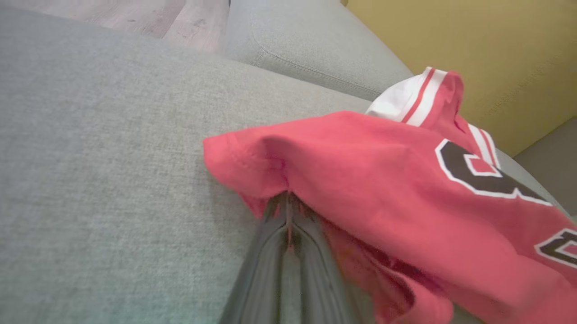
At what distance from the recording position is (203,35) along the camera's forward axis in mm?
1075

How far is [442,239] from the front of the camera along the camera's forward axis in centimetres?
10.0

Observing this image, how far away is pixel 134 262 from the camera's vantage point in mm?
84

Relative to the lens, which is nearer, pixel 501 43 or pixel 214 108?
pixel 214 108

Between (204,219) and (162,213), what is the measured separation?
18 millimetres

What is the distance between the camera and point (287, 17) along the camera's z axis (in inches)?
19.54

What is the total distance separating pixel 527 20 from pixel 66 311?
2.844ft

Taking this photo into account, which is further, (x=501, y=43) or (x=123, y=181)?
(x=501, y=43)

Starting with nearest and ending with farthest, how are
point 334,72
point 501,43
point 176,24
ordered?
1. point 334,72
2. point 501,43
3. point 176,24

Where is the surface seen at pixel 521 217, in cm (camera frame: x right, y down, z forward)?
(13.1, 2.6, 11.8)

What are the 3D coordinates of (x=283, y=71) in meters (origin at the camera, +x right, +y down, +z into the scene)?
(-0.011, -0.191, 0.415)

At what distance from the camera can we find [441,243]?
9.8 centimetres

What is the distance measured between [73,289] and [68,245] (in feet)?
0.055

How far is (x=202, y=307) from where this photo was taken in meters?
0.084

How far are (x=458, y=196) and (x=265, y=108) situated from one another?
147 millimetres

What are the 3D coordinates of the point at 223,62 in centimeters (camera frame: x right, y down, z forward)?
(-6.6, -11.1, 22.0)

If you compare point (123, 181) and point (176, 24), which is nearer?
point (123, 181)

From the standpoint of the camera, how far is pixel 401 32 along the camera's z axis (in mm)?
814

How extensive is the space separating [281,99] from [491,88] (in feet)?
2.056

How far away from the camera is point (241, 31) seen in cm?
45.7

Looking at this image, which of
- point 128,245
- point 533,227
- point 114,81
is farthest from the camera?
point 114,81

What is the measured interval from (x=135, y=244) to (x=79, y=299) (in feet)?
0.080

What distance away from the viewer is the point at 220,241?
4.00 inches
